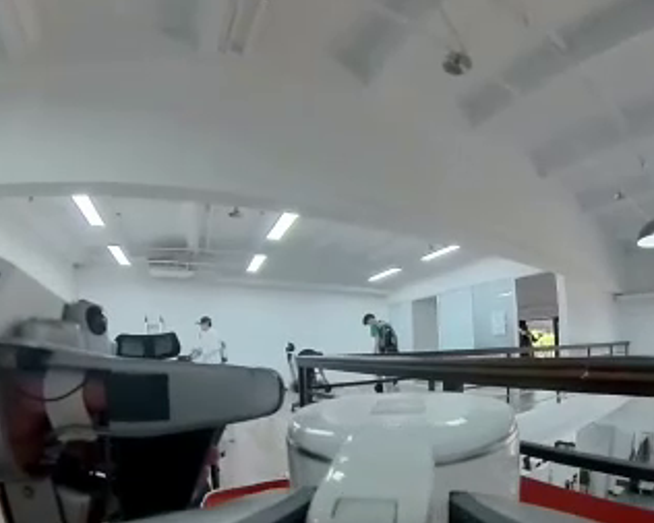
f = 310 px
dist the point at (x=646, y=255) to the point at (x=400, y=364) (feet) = 21.9
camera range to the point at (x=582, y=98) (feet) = 8.5
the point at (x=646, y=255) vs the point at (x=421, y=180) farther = point at (x=646, y=255)
